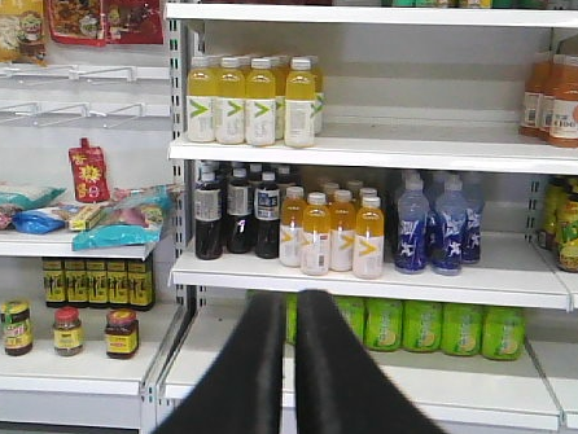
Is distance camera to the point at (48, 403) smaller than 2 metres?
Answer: yep
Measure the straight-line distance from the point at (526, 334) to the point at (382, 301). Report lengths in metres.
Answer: 0.43 metres
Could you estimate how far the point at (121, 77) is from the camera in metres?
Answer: 1.63 metres
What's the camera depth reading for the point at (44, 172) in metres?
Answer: 1.74 metres
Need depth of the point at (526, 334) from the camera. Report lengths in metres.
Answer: 1.70 metres
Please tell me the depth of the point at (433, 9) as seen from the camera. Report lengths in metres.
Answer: 1.22 metres
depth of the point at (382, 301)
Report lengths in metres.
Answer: 1.57 metres
